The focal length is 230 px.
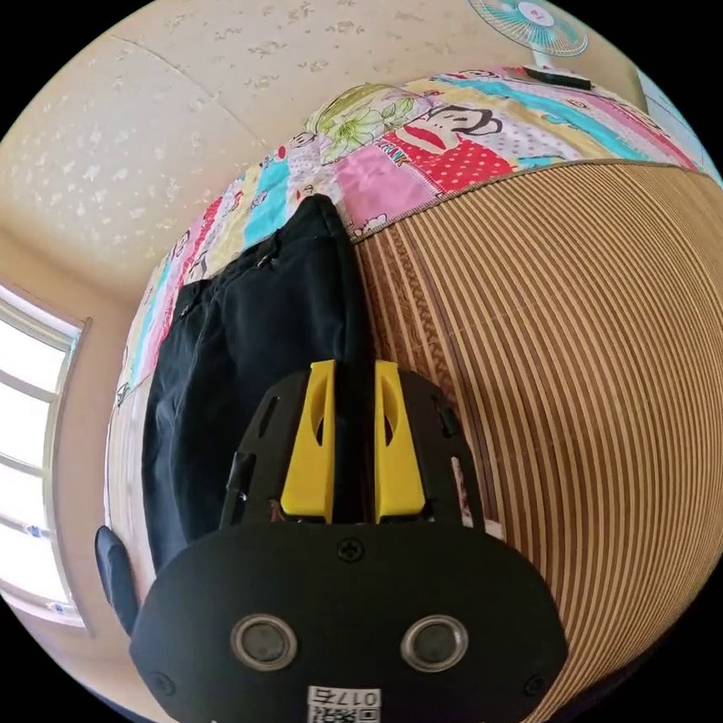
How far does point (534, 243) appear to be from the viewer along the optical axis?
14.0cm

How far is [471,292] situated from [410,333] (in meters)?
0.05

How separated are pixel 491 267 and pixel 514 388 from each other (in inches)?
3.59

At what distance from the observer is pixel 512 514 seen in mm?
98

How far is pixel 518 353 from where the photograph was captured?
127mm

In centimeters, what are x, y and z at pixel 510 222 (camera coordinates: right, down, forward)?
(12.6, -11.7, 15.5)

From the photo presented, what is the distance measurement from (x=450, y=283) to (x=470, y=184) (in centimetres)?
13.7

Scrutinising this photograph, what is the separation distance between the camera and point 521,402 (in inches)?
4.63

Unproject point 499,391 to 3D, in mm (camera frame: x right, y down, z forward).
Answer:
(83, 17, 126)

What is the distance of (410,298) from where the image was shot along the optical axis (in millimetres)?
176

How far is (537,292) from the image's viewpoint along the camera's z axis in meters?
0.13

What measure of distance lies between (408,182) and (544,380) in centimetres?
25.8

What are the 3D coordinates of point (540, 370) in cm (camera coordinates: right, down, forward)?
(10.7, 0.4, 11.7)

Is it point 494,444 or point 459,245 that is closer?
point 494,444

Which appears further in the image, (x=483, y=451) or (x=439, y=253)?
(x=439, y=253)

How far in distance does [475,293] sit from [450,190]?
0.14 metres

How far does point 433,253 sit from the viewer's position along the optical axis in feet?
0.59

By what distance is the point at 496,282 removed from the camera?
0.15 meters

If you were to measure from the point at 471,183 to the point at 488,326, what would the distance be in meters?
0.17

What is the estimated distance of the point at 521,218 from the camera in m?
0.15
